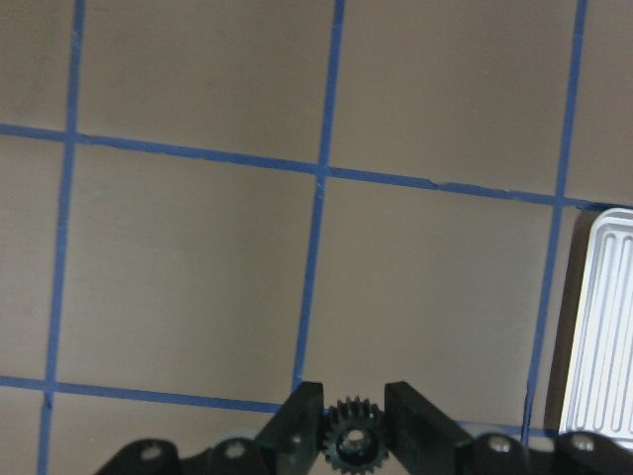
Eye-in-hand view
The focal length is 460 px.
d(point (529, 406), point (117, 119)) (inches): 19.7
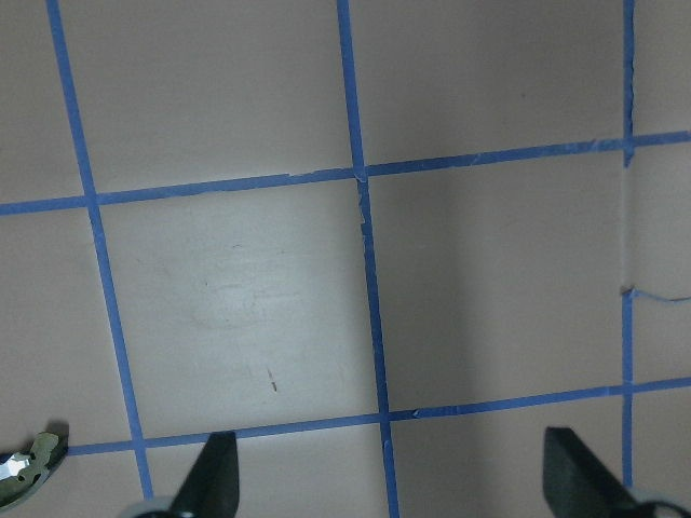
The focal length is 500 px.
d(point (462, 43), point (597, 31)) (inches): 4.6
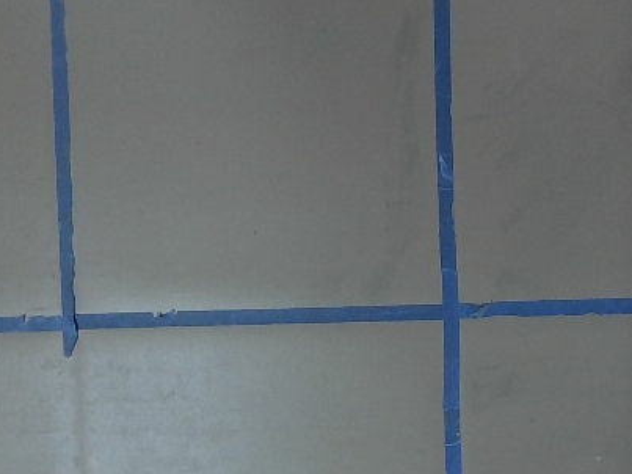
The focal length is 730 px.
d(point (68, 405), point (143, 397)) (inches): 2.0
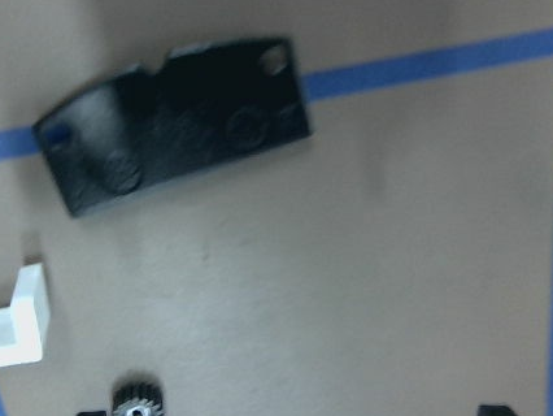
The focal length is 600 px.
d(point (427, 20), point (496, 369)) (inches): 6.2
